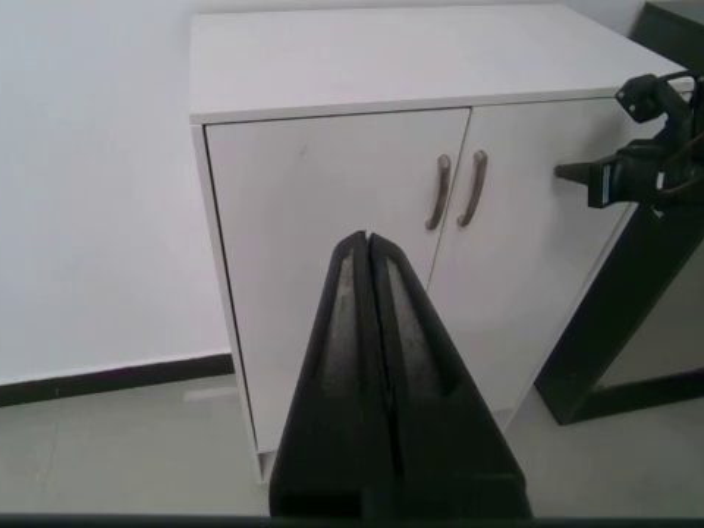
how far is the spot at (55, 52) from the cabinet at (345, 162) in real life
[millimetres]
The real-world distance between the cabinet at (345, 162) and the spot at (55, 52) is approximately 444 mm.

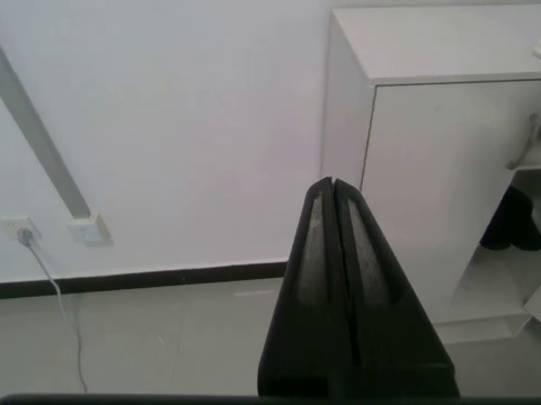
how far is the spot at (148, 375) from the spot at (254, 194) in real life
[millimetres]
The real-world distance between the spot at (254, 194) and the spot at (148, 375) is approximately 600 mm.

